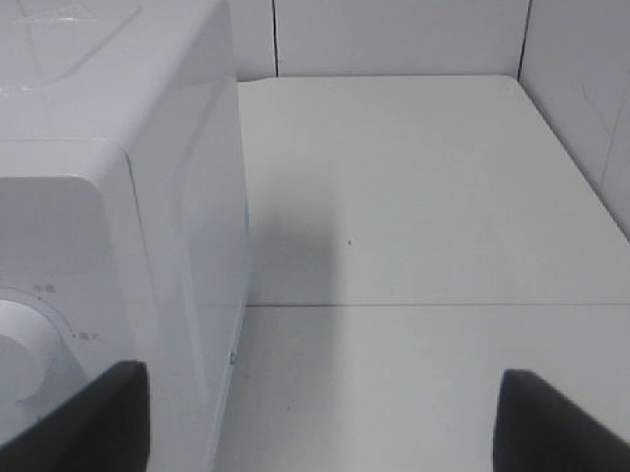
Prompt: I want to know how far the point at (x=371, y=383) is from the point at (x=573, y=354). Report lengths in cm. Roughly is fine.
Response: 16 centimeters

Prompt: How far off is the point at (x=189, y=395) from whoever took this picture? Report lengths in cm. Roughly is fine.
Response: 34 centimeters

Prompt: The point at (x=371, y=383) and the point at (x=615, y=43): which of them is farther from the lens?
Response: the point at (x=615, y=43)

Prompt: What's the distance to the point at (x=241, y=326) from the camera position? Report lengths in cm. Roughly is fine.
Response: 52 centimeters

